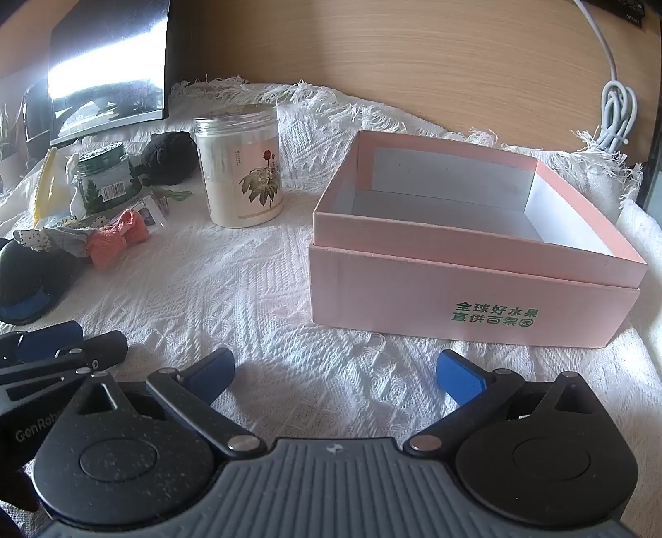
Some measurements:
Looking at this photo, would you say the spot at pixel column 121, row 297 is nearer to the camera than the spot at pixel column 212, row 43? Yes.
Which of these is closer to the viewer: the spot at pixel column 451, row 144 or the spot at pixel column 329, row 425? spot at pixel column 329, row 425
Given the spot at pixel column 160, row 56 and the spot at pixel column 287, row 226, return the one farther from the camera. spot at pixel column 160, row 56
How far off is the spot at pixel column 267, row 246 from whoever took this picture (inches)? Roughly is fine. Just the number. 9
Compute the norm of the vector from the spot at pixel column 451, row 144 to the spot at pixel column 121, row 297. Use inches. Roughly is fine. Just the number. 12
